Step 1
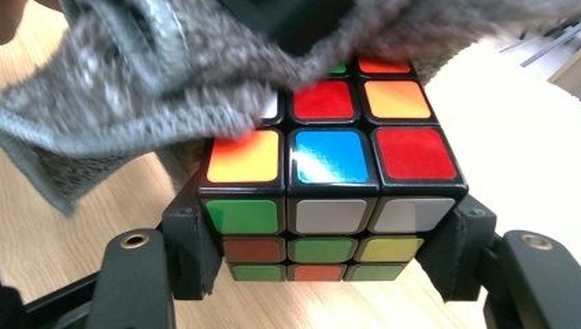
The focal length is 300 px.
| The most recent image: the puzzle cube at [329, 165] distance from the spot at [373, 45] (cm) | 4 |
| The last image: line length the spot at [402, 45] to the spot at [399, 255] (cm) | 6 |
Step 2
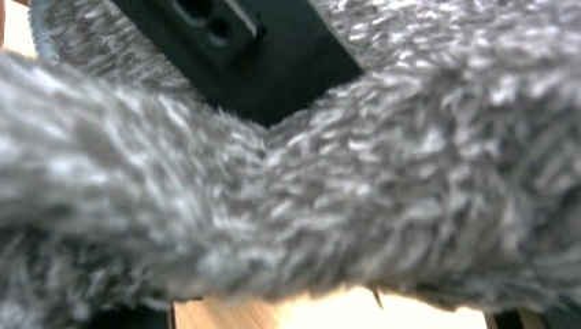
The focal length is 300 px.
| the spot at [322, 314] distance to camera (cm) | 16 |
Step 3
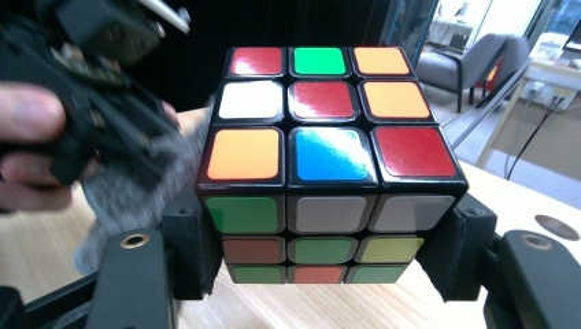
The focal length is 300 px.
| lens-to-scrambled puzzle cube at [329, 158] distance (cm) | 7 |
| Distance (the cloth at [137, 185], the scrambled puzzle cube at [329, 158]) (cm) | 12 |
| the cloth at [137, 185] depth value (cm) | 16 |
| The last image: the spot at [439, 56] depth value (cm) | 273 |
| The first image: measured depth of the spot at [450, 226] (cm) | 8 |
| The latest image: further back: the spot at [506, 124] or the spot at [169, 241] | spot at [506, 124] |
